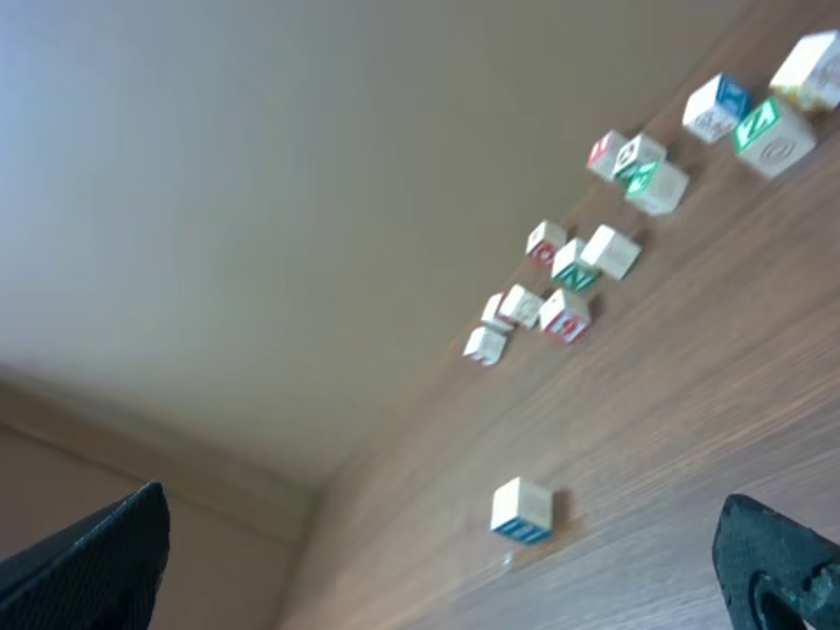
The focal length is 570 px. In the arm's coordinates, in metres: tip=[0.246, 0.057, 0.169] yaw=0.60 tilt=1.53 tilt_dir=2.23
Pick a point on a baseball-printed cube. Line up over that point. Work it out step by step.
Baseball-printed cube: pixel (718, 104)
Going straight down, the gripper lands: below the image
Gap right in the image ~ 0.116 m
Gap up in the image ~ 0.361 m
Image right, in the arm's axes = (cos(yaw), sin(yaw)) = (cos(0.60), sin(0.60)) = (0.825, 0.565)
Image up, in the arm's axes = (-sin(yaw), cos(yaw)) = (-0.565, 0.825)
Move = gap right * image right + gap up * image up = 0.116 * (0.825, 0.565) + 0.361 * (-0.565, 0.825) = (-0.108, 0.363) m
Goal = tip + move = (0.246, 0.057) + (-0.108, 0.363) = (0.138, 0.420) m
Distance to move = sqrt((-0.108)**2 + 0.363**2) = 0.379 m
Lined up to begin with (within 0.02 m)? 0.379 >= 0.02, so no
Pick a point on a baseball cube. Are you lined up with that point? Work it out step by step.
Baseball cube: pixel (566, 317)
Going straight down, the gripper lands: below the image
Gap right in the image ~ -0.074 m
Gap up in the image ~ 0.344 m
Image right, in the arm's axes = (cos(yaw), sin(yaw)) = (cos(0.60), sin(0.60)) = (0.825, 0.565)
Image up, in the arm's axes = (-sin(yaw), cos(yaw)) = (-0.565, 0.825)
Move = gap right * image right + gap up * image up = -0.074 * (0.825, 0.565) + 0.344 * (-0.565, 0.825) = (-0.255, 0.242) m
Goal = tip + move = (0.246, 0.057) + (-0.255, 0.242) = (-0.009, 0.299) m
Distance to move = sqrt((-0.255)**2 + 0.242**2) = 0.352 m
Lined up (within 0.02 m)? 0.352 >= 0.02, so no
